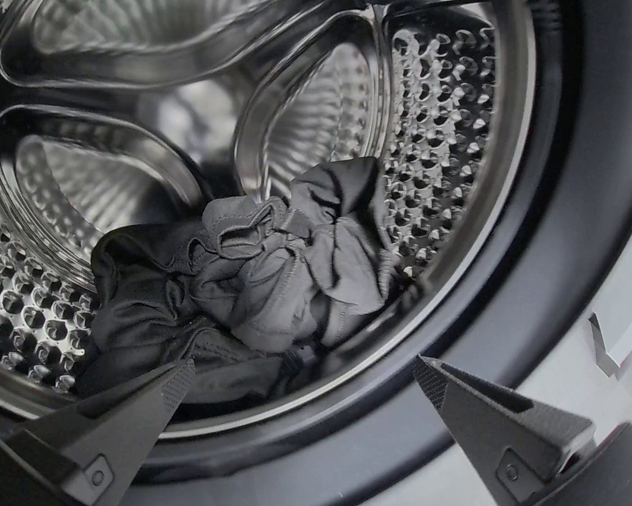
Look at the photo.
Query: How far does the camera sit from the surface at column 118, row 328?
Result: 11.6cm
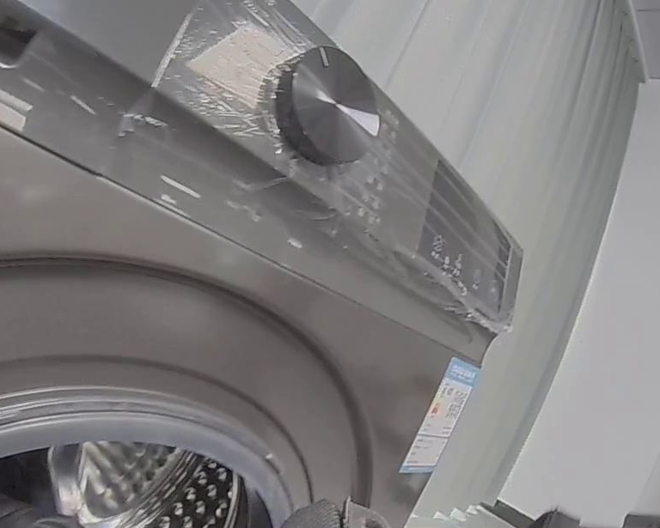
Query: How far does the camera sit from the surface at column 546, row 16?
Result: 145.5cm
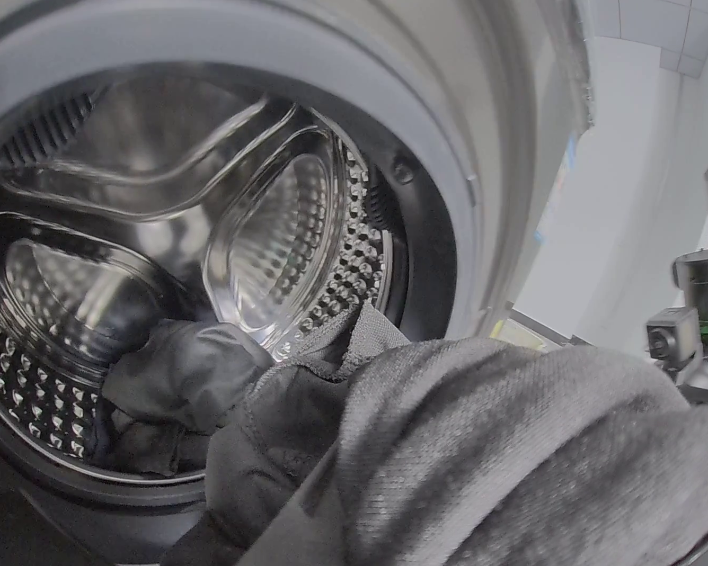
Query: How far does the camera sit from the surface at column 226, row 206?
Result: 31.5cm
